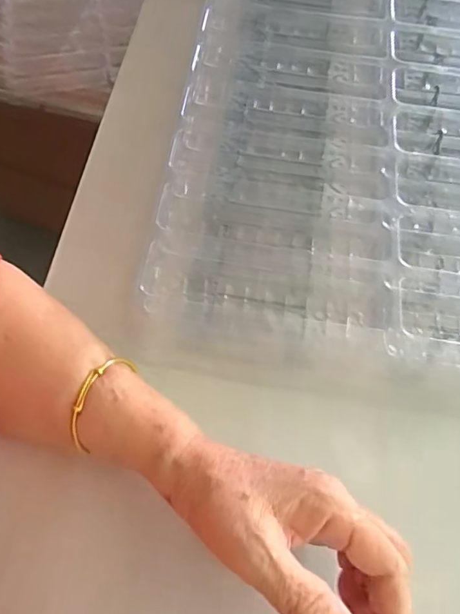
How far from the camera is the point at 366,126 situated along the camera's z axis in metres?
0.441

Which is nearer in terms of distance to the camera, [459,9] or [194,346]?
[194,346]

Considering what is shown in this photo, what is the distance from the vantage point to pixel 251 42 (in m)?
0.475

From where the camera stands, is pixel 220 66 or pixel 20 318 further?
pixel 220 66

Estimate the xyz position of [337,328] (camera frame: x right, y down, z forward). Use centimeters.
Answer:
(7.5, 1.5, 37.3)

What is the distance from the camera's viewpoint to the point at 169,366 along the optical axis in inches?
15.70

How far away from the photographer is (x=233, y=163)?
0.415 meters

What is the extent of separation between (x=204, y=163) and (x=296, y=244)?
0.101m

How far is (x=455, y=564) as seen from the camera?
35.3 cm

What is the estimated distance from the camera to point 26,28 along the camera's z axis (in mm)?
885

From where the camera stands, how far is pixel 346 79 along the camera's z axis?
46.7cm

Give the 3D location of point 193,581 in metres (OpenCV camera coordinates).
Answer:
(-0.026, 0.184, 0.347)

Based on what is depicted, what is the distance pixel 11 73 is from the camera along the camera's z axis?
2.666ft

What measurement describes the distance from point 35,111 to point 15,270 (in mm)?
600

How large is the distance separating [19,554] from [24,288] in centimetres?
18.1

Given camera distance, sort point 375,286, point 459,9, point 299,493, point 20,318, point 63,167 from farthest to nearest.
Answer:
point 63,167 > point 459,9 > point 375,286 > point 20,318 > point 299,493

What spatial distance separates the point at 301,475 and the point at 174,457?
0.072 m

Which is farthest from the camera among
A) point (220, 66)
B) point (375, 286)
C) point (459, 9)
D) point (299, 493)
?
point (459, 9)

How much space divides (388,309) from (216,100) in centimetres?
23.7

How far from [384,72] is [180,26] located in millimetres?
231

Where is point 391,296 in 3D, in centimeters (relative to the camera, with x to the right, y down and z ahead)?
(10.9, -0.8, 36.1)

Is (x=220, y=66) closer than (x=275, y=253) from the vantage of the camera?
No

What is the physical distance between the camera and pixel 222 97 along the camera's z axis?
0.449 metres
